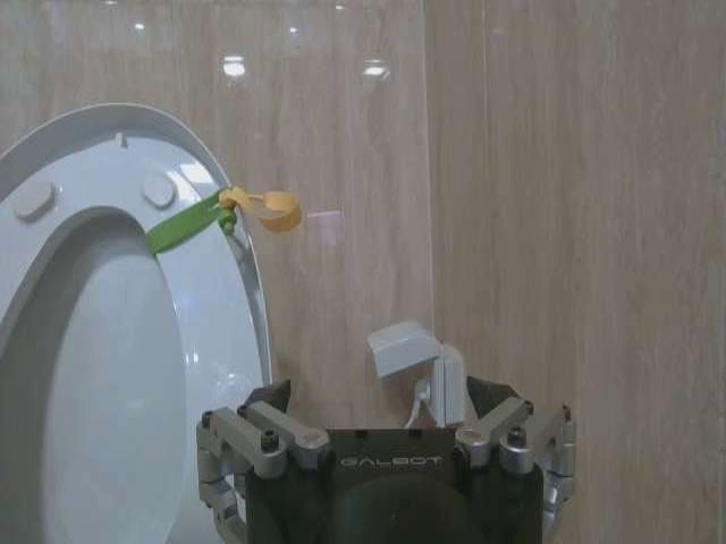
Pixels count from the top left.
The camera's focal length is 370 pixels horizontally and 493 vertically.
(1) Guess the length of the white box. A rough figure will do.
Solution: ~11 cm
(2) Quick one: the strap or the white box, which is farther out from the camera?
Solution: the white box
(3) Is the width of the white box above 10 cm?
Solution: no
